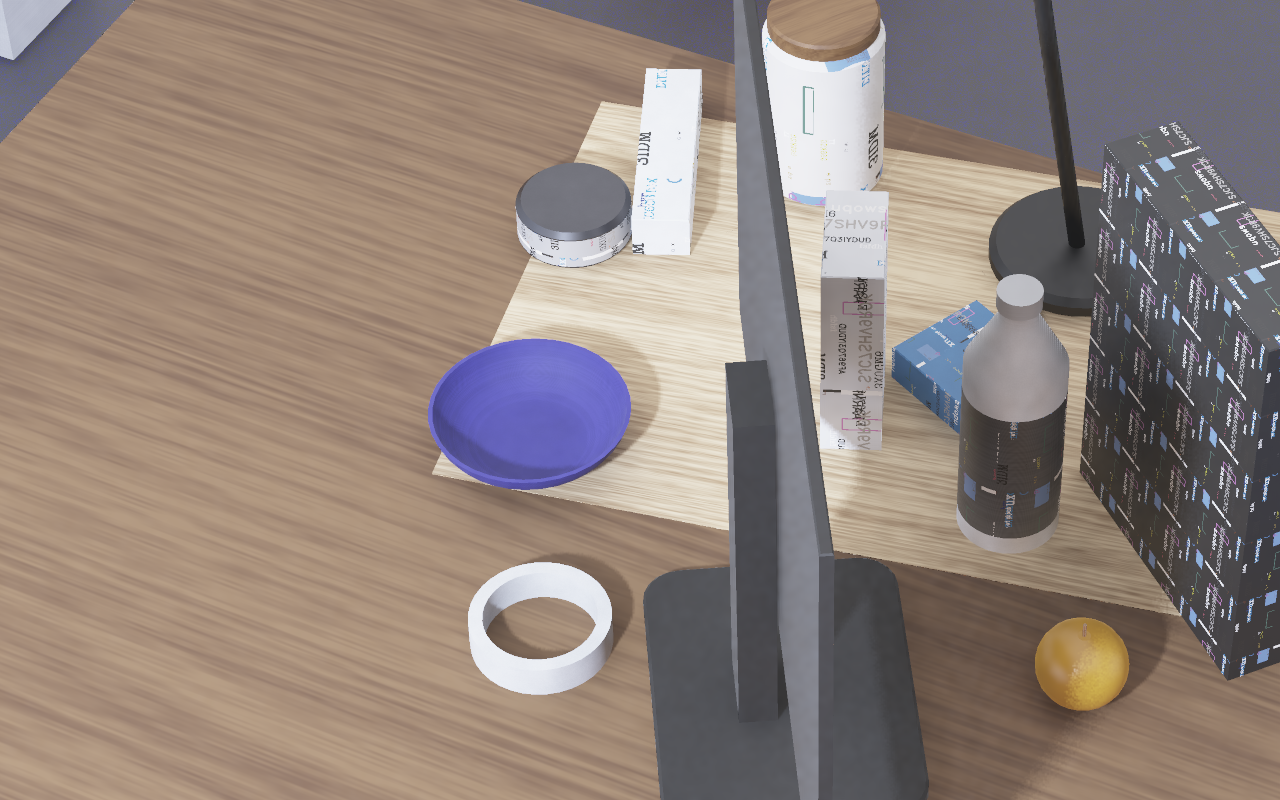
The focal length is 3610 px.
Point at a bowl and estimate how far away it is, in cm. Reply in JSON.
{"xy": [529, 413], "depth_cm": 252.9}
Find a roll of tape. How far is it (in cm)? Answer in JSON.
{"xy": [549, 669], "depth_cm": 233.5}
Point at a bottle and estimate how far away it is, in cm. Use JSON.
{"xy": [1012, 424], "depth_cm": 233.8}
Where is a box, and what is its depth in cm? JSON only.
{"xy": [1189, 390], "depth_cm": 225.6}
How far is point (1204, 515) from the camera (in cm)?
229.3
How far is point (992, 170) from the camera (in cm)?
270.0
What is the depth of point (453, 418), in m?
2.512
